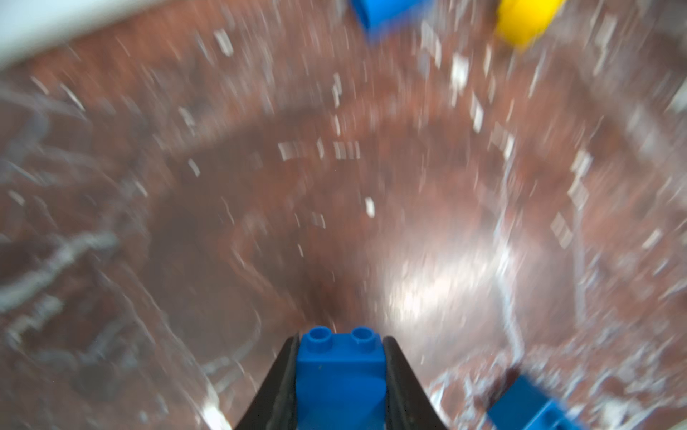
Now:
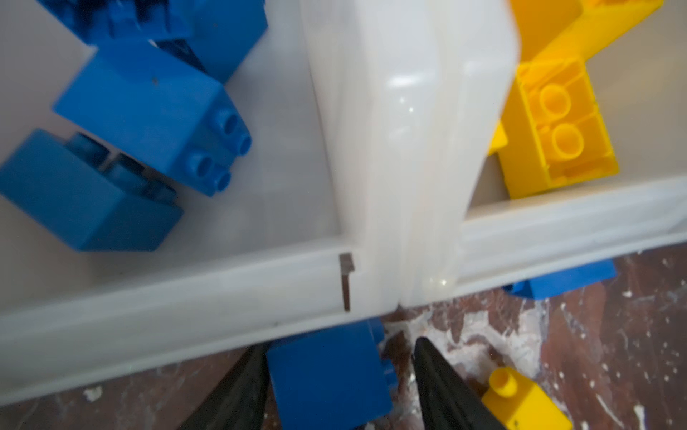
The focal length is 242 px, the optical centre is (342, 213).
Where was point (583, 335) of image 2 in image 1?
out of view
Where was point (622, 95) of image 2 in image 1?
out of view
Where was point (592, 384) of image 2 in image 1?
out of view
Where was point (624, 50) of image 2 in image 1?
out of view
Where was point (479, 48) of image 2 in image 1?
out of view
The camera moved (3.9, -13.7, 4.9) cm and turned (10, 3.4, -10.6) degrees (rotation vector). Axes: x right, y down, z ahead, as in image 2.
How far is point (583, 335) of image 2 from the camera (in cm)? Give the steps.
Match in image 1: out of view, so can't triangulate
Depth by eye ≈ 11.0 cm
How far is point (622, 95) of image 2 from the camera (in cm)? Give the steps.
Match in image 1: out of view, so can't triangulate
Depth by eye ≈ 9.9 cm
